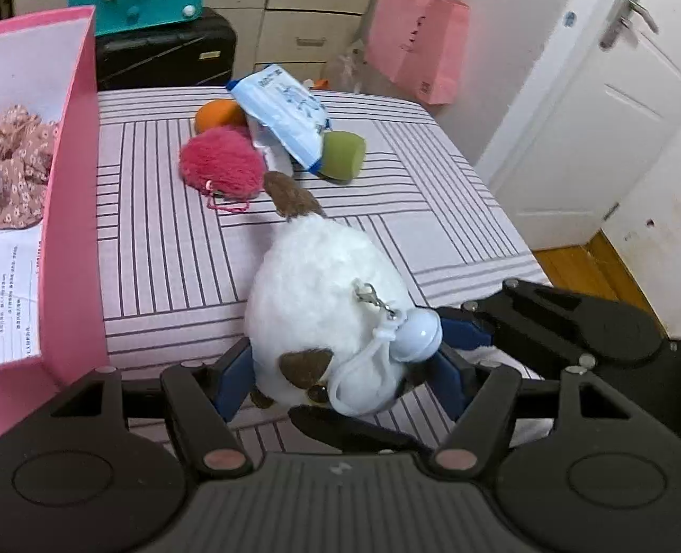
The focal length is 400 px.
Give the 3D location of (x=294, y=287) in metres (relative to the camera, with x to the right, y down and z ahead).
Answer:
(-0.017, 0.004, 0.143)

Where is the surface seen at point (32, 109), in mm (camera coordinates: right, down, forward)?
(-263, -137, 236)

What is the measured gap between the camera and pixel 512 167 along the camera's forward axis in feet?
3.008

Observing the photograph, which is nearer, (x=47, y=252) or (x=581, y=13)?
(x=47, y=252)

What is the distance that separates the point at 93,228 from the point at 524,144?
930 millimetres

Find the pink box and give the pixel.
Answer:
[74,191]

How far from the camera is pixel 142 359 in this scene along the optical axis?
0.192 metres

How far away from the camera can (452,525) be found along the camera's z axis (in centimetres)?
4.3

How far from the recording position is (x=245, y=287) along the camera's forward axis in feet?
0.783

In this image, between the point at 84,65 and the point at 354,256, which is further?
the point at 84,65

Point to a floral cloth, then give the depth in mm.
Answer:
[21,165], 192 mm

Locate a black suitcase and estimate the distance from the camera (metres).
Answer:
(164, 54), 0.689 metres

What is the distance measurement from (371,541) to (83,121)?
250 millimetres

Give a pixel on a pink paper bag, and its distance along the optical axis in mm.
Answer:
[418,48], 827 mm

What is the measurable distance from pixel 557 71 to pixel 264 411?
86.1 cm

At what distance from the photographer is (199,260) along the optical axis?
240mm

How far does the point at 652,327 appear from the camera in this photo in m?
0.127

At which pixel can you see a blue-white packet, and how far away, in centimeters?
(286, 112), 25.9 centimeters

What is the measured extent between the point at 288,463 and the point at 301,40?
126.2 cm

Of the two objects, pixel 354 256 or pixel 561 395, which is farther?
pixel 354 256

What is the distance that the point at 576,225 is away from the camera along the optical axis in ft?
4.440

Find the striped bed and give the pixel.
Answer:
(164,255)

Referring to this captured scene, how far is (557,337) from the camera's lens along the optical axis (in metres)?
0.144
